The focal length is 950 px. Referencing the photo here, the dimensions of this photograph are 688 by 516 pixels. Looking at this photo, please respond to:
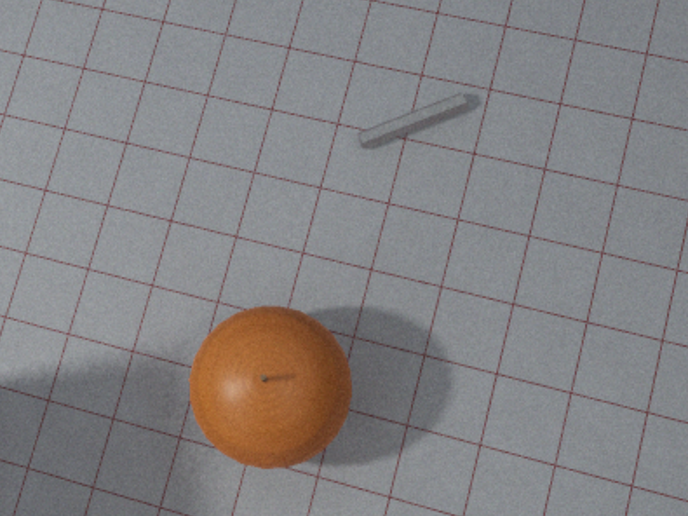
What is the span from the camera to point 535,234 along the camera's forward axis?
1.586 feet

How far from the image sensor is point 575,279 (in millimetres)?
479

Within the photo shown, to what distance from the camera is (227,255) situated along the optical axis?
480mm

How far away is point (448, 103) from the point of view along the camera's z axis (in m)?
0.489
